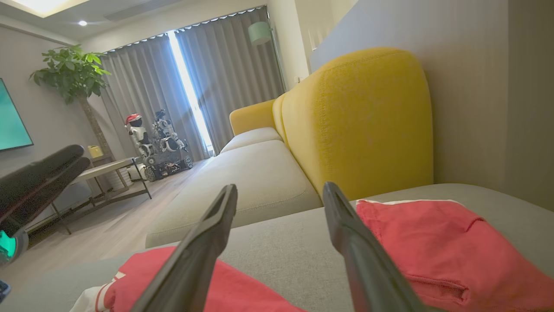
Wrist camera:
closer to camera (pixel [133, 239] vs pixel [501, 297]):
Pixel [501, 297].
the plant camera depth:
2.62 m.
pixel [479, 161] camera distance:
0.45 m.
